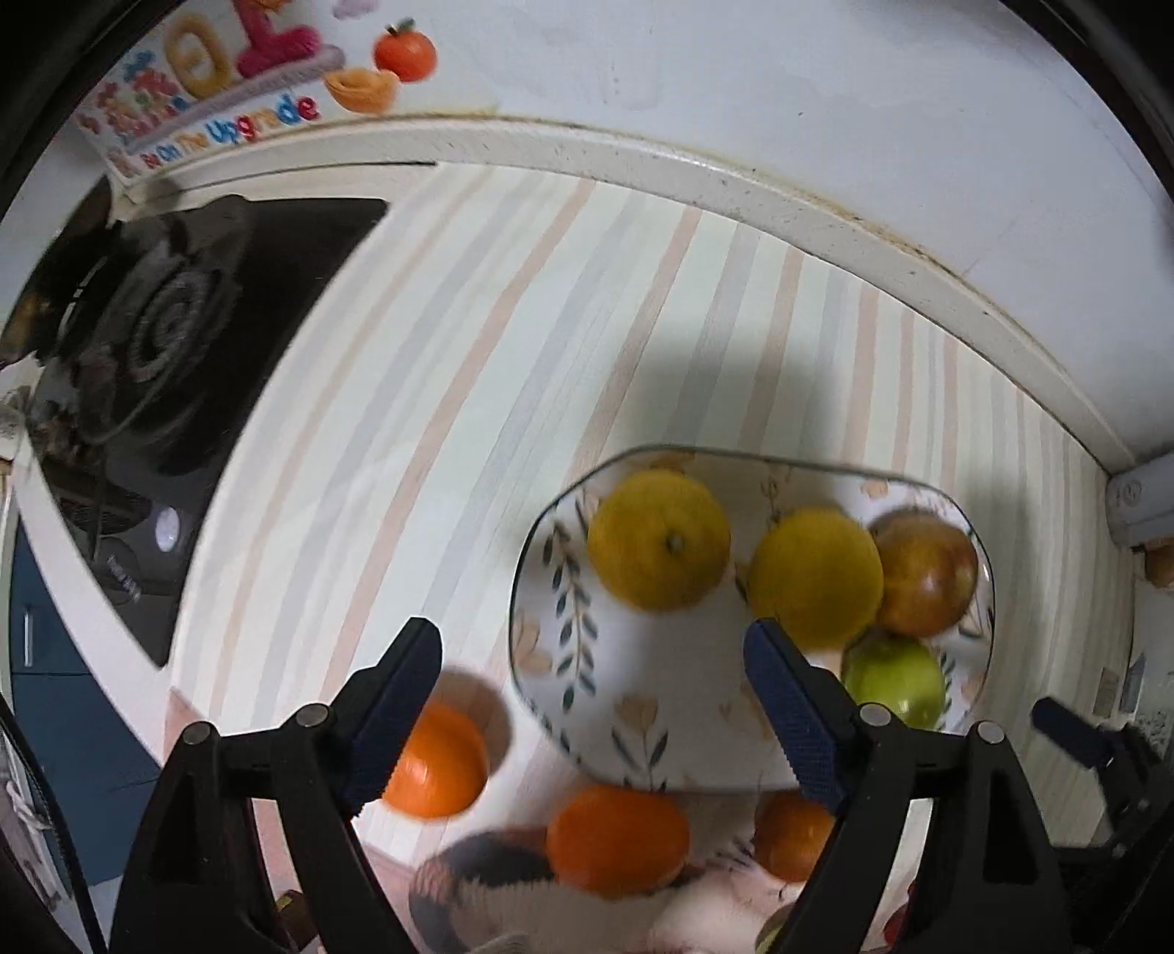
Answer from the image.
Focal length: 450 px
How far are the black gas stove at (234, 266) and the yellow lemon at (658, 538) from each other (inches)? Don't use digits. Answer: Thirteen inches.
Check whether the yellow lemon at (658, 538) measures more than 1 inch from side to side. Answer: Yes.
